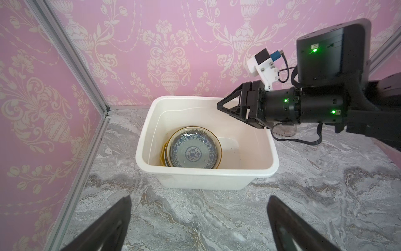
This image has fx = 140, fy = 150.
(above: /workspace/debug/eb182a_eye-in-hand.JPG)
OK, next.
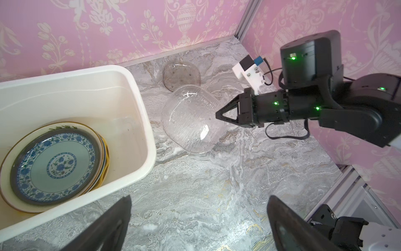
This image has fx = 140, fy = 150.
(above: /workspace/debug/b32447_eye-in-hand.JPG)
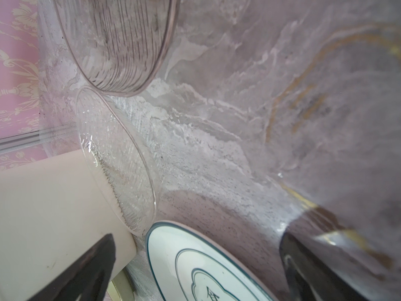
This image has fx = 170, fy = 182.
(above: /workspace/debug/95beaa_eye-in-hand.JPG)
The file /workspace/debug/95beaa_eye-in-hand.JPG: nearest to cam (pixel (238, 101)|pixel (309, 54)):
pixel (309, 54)
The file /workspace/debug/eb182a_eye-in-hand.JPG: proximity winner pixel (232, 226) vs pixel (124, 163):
pixel (232, 226)
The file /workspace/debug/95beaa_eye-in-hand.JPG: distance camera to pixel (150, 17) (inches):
4.1
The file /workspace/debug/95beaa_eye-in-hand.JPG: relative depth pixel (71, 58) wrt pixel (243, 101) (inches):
4.6
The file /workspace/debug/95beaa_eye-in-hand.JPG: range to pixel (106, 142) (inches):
8.5
